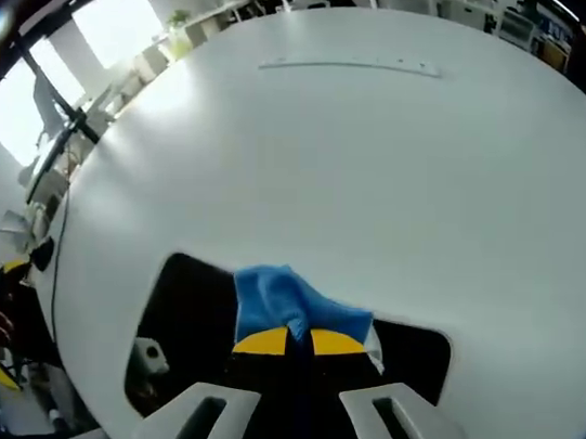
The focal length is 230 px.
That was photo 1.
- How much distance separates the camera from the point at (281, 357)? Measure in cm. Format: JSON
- {"answer_cm": 7.6}
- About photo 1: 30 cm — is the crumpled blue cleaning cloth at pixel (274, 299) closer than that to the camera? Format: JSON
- {"answer": true}
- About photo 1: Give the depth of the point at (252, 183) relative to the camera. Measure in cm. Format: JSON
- {"answer_cm": 19.8}
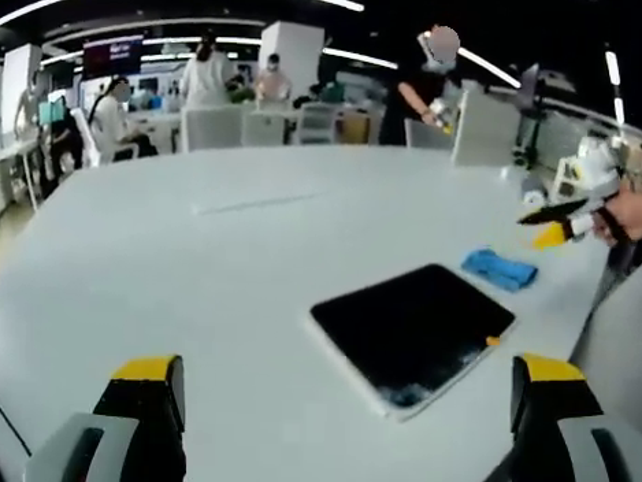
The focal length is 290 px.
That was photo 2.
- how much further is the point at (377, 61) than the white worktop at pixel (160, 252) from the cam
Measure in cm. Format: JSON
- {"answer_cm": 463.5}
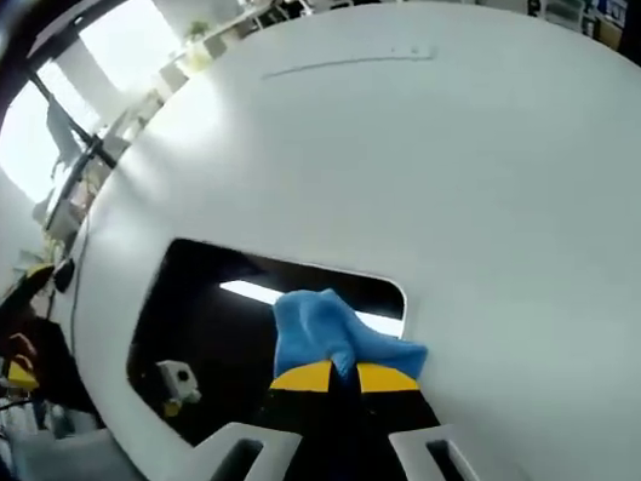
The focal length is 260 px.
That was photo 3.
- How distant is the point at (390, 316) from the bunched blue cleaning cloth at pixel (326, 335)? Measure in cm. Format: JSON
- {"answer_cm": 4.0}
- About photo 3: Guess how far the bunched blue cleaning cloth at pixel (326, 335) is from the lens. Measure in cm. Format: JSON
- {"answer_cm": 11.2}
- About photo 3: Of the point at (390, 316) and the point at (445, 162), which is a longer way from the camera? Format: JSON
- {"answer": "point at (445, 162)"}
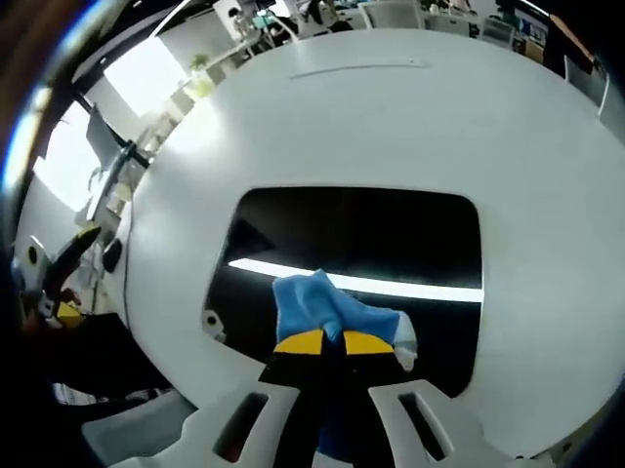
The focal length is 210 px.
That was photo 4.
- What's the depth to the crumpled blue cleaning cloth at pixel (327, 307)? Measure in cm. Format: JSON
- {"answer_cm": 11.3}
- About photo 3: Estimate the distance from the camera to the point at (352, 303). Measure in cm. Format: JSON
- {"answer_cm": 14.3}
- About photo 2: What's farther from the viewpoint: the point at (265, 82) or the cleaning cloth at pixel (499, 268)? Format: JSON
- {"answer": "point at (265, 82)"}
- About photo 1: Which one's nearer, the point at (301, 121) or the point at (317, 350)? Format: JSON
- {"answer": "point at (317, 350)"}
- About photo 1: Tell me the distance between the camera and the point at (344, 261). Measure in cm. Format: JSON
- {"answer_cm": 14.8}
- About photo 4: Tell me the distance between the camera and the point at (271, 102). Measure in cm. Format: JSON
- {"answer_cm": 30.8}
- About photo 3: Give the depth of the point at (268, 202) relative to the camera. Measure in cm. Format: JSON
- {"answer_cm": 21.2}
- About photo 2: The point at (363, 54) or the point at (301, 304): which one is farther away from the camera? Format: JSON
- {"answer": "point at (363, 54)"}
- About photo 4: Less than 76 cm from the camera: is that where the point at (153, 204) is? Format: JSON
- {"answer": true}
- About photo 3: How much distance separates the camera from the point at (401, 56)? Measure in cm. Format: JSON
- {"answer_cm": 28.6}
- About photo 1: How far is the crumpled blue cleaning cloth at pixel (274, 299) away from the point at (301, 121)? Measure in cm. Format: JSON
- {"answer_cm": 18.4}
